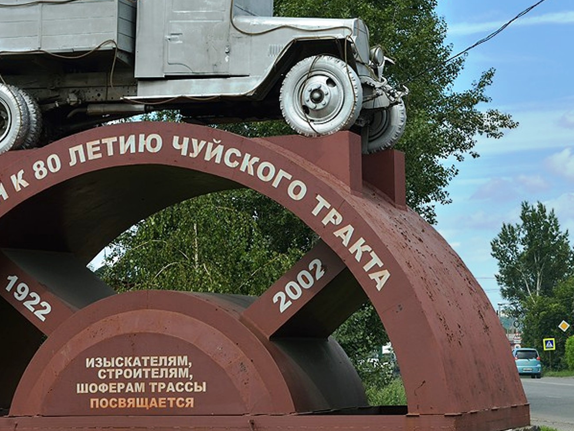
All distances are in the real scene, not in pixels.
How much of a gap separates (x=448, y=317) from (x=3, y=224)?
5.50m

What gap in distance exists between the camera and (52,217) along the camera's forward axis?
1622 cm

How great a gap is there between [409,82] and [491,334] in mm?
20202

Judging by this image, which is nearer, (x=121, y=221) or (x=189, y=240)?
(x=121, y=221)

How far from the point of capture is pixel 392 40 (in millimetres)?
34994

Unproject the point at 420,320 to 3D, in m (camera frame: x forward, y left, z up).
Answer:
(13.57, -1.40, -1.10)

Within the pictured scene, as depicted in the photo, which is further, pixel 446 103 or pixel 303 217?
pixel 446 103

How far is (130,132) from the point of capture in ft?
49.3

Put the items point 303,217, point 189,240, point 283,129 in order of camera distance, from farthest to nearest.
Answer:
point 283,129
point 189,240
point 303,217

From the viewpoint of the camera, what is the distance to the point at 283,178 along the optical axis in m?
14.3

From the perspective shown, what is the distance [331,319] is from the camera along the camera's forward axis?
16097 mm

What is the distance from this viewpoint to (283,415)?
1402 cm

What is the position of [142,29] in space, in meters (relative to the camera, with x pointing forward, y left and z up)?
(15.43, 1.74, 2.24)

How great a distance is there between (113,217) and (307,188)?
4063 millimetres

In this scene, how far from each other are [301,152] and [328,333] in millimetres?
2991

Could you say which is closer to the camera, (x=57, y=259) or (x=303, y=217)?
(x=303, y=217)

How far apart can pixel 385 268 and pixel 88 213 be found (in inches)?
184

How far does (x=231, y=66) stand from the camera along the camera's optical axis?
15.1 m

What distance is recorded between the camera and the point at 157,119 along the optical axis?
3421 cm

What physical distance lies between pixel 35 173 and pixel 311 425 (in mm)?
4474

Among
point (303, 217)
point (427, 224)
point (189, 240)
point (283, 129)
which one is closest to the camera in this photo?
point (303, 217)

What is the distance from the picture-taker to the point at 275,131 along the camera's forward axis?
33.9 metres

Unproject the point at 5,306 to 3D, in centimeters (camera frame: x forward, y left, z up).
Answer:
(1740, 381, -122)
